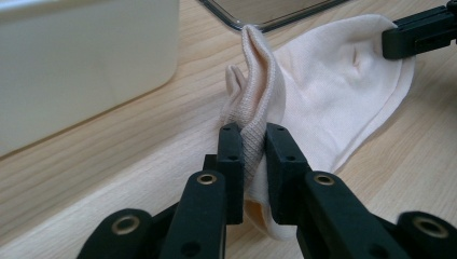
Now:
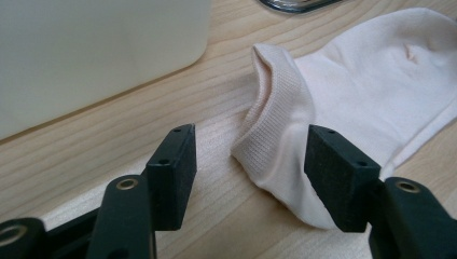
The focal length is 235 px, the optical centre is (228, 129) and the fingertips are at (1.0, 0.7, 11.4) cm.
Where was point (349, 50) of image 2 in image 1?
[301, 59]
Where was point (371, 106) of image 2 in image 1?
[315, 117]
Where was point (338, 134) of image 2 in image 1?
[287, 131]
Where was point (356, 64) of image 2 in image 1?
[304, 75]
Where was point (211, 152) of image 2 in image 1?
[183, 163]
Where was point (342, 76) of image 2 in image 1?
[290, 88]
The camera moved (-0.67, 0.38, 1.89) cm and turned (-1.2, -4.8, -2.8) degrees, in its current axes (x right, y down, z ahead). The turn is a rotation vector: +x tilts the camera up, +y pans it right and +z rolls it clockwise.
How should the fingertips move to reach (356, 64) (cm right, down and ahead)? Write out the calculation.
In image 1: (304, 75)
Lens distortion: small
Without the rotation = (304, 75) rotated by (1.2, 4.8, 2.8) degrees = (330, 72)
Parallax in x = 330 - 356 = -26 px
Pixels from centre = 330 - 228 = 102 px
Depth = (focal length × move right - pixels from centre × move ahead) / parallax = (235 × (-0.67) - 102 × 1.89) / (-26) = (-157.45 - 192.78) / (-26) = -350.23 / (-26) = 13.5 cm
Right of the camera = (x - centre x) × depth / focal length = (356 - 228) × 13.5 / 235 = 7.4 cm
Down from the camera = (y - centre y) × depth / focal length = (64 - 129) × 13.5 / 235 = -3.7 cm
From the fingertips = (right, down, depth) - fingertips = (7.4, -3.7, 13.5) - (1.0, 0.7, 11.4) = (6.4, -4.4, 2.1) cm
Between the fingers? no
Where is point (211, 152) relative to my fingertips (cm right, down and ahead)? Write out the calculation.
In image 1: (183, 163)
Lens distortion: small
Without the rotation = (183, 163) rotated by (1.2, 4.8, 2.8) degrees = (202, 156)
Parallax in x = 202 - 211 = -9 px, too small to triangulate
Depth ≈ 12.3 cm
Right of the camera = (x - centre x) × depth / focal length = (211 - 228) × 12.3 / 235 = -0.9 cm
Down from the camera = (y - centre y) × depth / focal length = (152 - 129) × 12.3 / 235 = 1.2 cm
From the fingertips = (right, down, depth) - fingertips = (-0.9, 1.2, 12.3) - (1.0, 0.7, 11.4) = (-1.9, 0.5, 0.9) cm
Between the fingers? maybe
